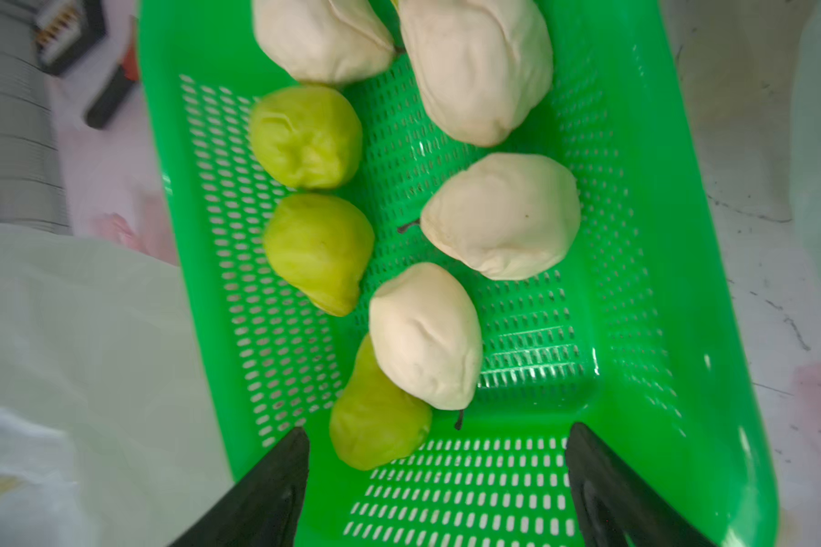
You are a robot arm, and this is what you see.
aim check on the green pear at pixel <317, 232>, tolerance 0.05 metres
Return a boolean.
Answer:
false
How far away does the green pear at pixel <317, 232> sit from the point where this was shot?
Answer:
From the viewpoint of this photo, the green pear at pixel <317, 232> is 0.196 metres away.
